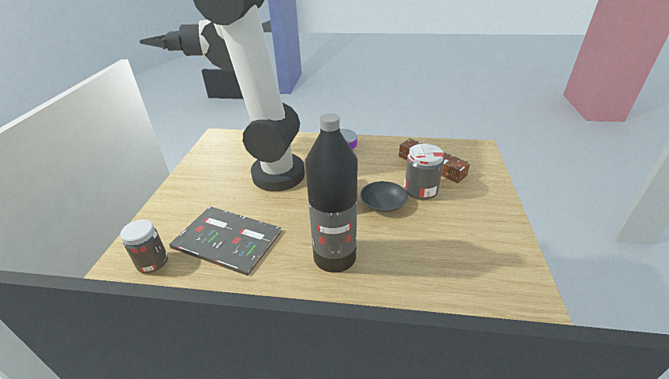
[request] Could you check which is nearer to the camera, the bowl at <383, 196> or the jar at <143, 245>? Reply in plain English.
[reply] It looks like the jar is nearer.
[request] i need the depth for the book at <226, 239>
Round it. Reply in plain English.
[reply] Roughly 78 cm from the viewpoint.
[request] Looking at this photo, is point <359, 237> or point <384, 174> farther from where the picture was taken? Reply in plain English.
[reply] Point <384, 174> is further away.
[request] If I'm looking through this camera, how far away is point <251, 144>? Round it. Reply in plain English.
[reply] About 86 cm.
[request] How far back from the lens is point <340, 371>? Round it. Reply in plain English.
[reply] 54 cm from the camera.
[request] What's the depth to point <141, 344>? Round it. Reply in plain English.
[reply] 57 cm or so.
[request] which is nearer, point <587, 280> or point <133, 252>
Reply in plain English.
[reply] I'd say point <133, 252>.
